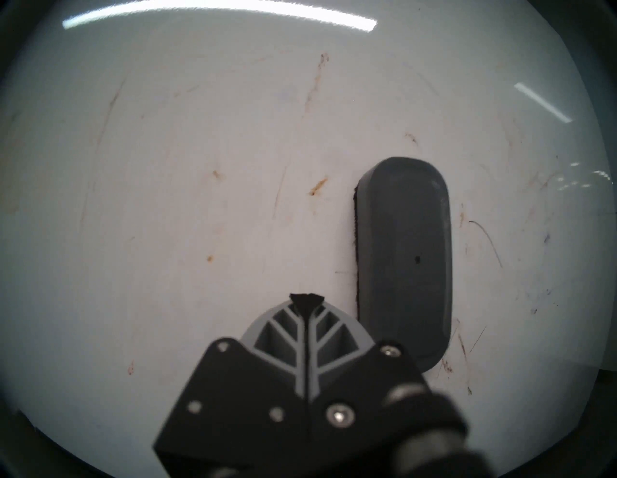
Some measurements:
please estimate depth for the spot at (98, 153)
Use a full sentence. Along the camera's viewing axis, the spot at (98, 153) is 10.6 centimeters out.
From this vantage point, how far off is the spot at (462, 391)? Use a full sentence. From the lens, the spot at (462, 391) is about 16.8 centimeters away.
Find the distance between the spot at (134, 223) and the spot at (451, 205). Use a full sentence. The estimated distance from the spot at (451, 205) to the spot at (134, 223) is 20.6 centimeters.
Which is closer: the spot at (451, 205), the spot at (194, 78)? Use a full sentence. Of the spot at (451, 205) and the spot at (194, 78), the shallower in depth is the spot at (194, 78).
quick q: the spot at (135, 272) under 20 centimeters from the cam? Yes.
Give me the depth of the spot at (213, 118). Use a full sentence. The image puts the spot at (213, 118) at a depth of 12.5 centimeters.
